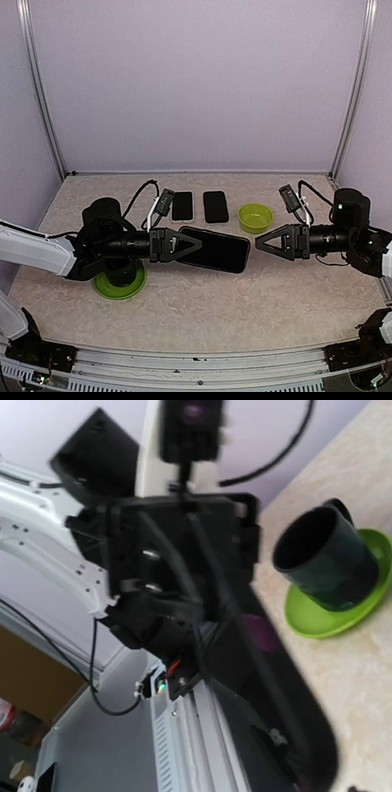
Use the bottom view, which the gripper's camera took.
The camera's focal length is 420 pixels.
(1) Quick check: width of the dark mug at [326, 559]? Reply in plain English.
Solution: The dark mug at [326, 559] has a width of 3.3 in.
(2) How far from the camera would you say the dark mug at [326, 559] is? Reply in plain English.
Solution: Looking through the camera, the dark mug at [326, 559] is about 15.3 in away.
